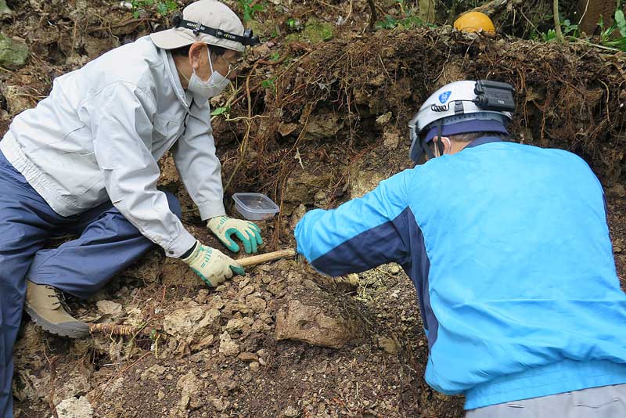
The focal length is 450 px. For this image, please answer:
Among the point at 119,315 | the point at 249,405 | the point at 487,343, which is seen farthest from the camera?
the point at 119,315

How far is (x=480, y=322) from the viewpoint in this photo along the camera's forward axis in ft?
4.66

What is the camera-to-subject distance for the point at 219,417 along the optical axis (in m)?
2.01

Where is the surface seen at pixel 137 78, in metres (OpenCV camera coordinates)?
(-0.86, -0.64, 2.20)

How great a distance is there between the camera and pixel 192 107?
2814mm

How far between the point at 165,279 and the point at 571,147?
2820mm

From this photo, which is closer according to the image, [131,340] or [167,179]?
[131,340]

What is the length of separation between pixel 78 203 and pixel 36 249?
321 millimetres

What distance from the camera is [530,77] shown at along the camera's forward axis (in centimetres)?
295

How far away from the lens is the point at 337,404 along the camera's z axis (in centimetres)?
204

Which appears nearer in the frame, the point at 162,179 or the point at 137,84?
the point at 137,84

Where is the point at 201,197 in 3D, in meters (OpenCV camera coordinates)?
(-0.73, -0.07, 2.93)

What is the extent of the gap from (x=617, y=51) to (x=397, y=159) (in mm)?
1616

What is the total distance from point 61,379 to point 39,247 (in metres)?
0.70

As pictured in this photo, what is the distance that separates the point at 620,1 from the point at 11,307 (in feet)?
15.7

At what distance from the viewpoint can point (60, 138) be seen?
7.64ft

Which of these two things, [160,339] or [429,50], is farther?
[429,50]

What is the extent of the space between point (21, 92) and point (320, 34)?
247cm

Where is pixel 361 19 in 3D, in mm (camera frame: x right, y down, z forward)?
(441, -1732, 4121)

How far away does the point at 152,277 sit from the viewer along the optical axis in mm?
2623

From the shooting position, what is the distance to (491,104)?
1.88m

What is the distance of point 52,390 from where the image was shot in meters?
2.22

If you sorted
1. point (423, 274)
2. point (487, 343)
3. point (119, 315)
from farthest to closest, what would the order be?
point (119, 315), point (423, 274), point (487, 343)
